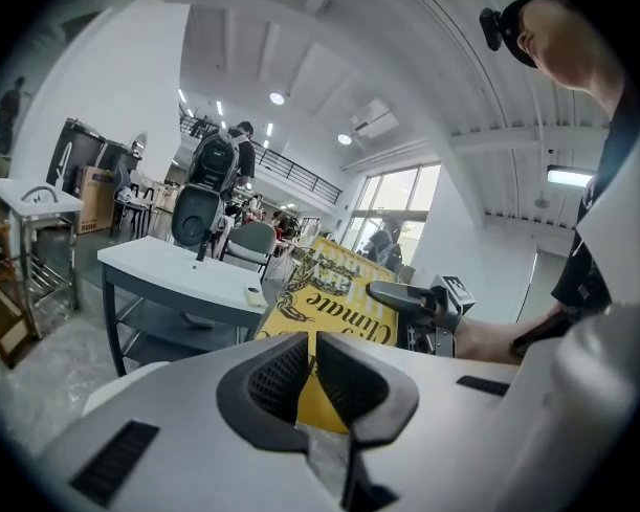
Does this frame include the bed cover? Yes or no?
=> No.
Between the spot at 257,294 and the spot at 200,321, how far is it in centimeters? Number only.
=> 41.0
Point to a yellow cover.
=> 341,304
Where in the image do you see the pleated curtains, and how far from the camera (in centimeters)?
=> Not in the image.
